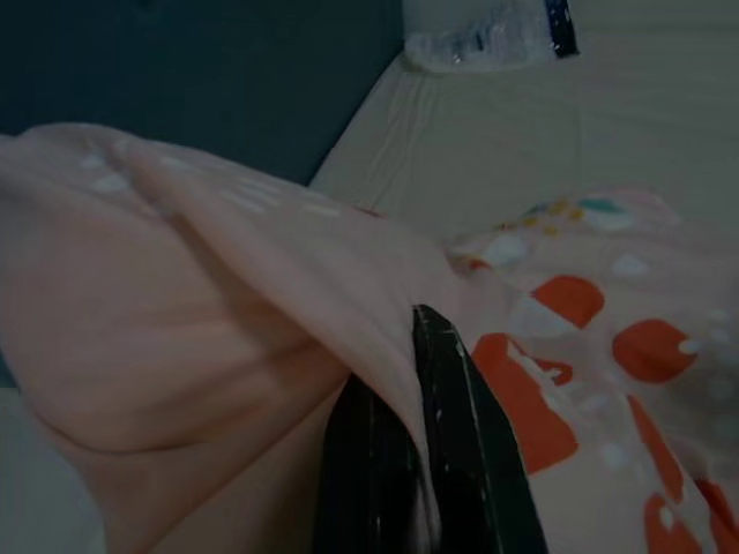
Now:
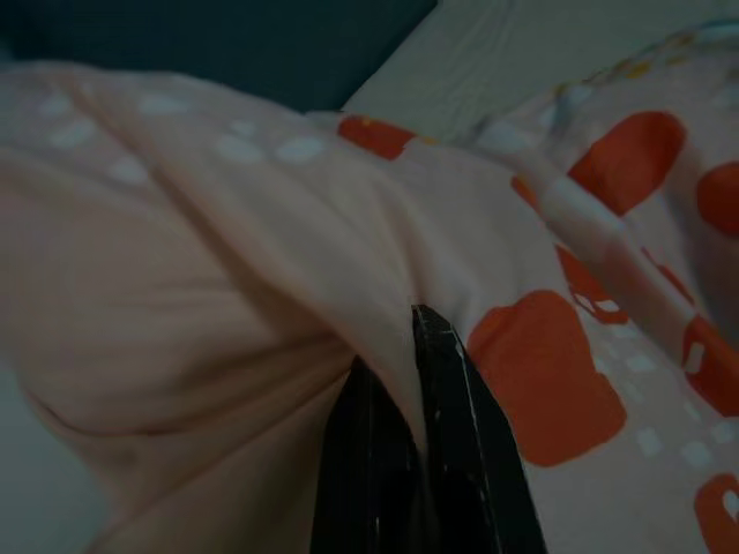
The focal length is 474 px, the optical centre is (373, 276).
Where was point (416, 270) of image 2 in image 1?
hidden
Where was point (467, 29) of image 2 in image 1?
[386, 130]
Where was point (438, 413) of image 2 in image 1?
on the gripper
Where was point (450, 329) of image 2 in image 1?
on the gripper
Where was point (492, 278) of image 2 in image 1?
hidden
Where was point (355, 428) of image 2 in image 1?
on the gripper
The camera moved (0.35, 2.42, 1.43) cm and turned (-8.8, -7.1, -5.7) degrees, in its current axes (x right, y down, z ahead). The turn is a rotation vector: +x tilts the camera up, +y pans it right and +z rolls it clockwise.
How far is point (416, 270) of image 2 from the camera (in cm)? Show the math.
Same point in image 1: hidden, so can't triangulate
Depth ≈ 11.1 cm
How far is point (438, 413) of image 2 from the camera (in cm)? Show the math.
Same point in image 1: it moves with the camera, so can't triangulate
Depth ≈ 7.2 cm
